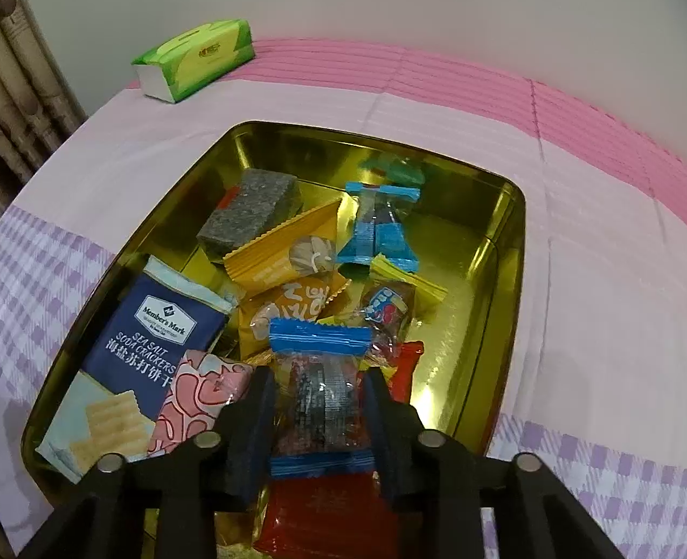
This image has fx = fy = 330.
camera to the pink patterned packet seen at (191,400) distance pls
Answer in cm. 10.5 cm.
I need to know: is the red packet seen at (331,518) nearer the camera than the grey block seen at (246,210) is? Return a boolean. True
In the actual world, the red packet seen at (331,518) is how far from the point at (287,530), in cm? 2.0 cm.
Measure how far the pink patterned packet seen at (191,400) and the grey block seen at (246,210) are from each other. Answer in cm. 11.0 cm.
